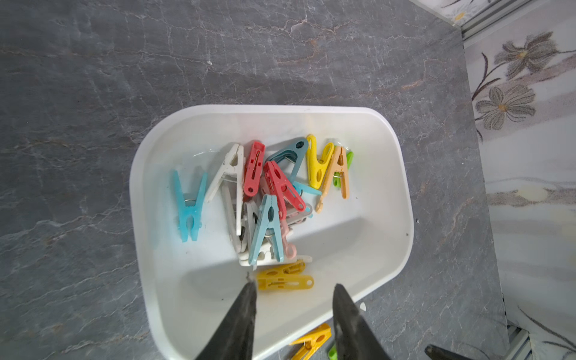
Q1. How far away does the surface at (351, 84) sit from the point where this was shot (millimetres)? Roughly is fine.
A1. 293

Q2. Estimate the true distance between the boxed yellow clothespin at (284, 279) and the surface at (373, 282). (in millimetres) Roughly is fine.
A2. 84

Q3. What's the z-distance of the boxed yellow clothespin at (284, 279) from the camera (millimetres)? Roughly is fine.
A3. 191

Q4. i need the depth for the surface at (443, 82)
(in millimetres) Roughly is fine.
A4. 425

